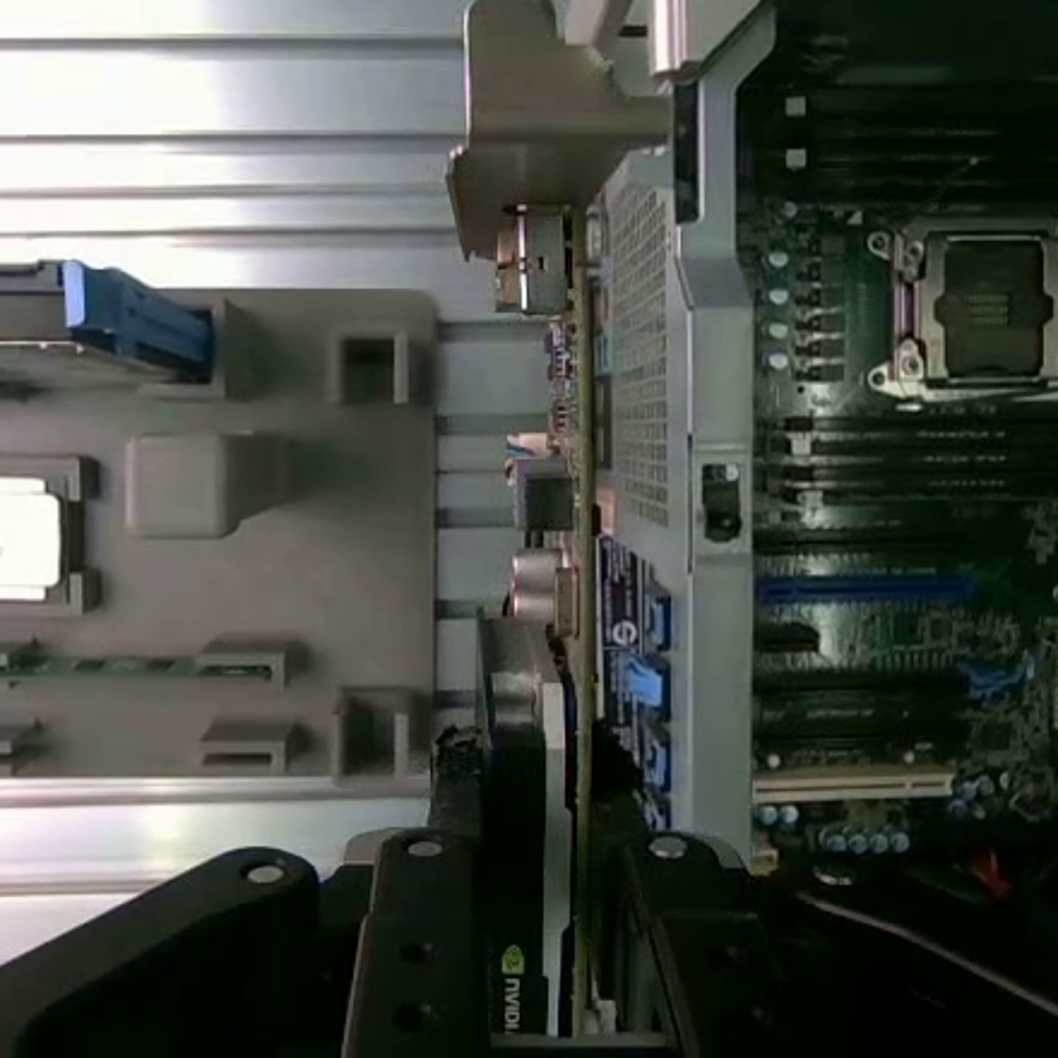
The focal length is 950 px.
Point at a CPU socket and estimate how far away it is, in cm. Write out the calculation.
Position in the image: (994, 289)
Edge pixels: (987, 220), (987, 397)
Size in the image = 397 - 220 = 177 px
Real size ≈ 7.3 cm
Distance = focal length × real size / size in the image = 950 × 7.3 / 177 = 39.2 cm
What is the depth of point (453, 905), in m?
0.093
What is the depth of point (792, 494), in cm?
39.2
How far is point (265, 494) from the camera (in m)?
0.341
